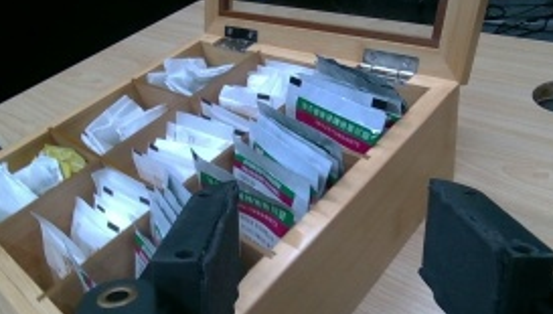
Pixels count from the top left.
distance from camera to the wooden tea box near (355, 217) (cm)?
19.8

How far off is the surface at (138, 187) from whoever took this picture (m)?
0.232

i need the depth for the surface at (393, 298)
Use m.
0.230

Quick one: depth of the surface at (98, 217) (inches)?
9.4

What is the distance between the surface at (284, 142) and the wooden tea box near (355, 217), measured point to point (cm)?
5.0

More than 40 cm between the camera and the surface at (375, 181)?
No.

